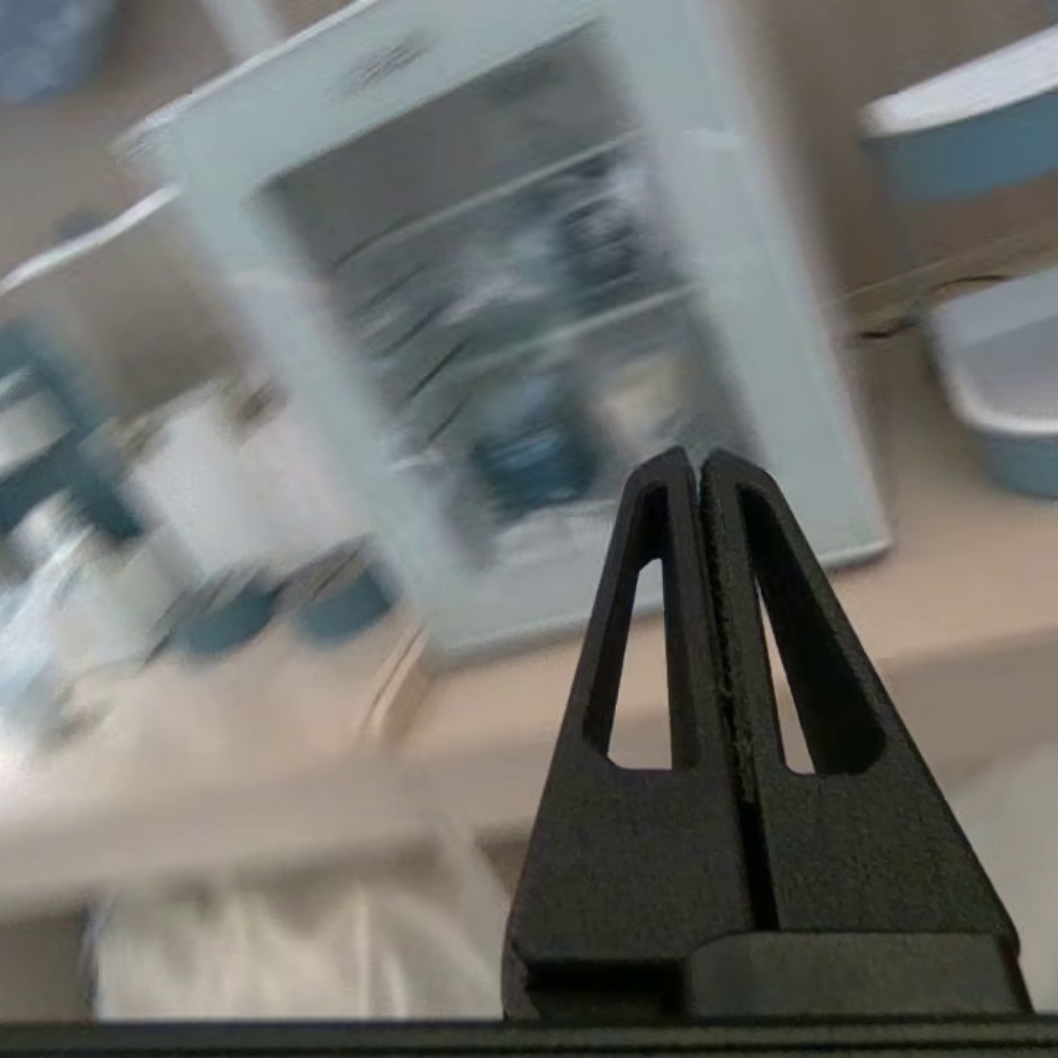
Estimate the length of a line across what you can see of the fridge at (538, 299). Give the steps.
True span ≈ 40.1 cm
Edge pixels: (269, 371), (810, 228)
Apparent span = √((810 - 269)² + (371 - 228)²) = 560 px
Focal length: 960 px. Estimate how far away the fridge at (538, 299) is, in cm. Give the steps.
Depth = focal length · true span / apparent span = 960 · 40.1 / 560 = 68.7 cm
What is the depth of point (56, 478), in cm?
122.4
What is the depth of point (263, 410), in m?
0.964
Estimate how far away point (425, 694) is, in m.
0.798
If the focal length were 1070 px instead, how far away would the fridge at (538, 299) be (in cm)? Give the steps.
Depth = focal length · true span / apparent span = 1070 · 40.1 / 560 = 76.6 cm
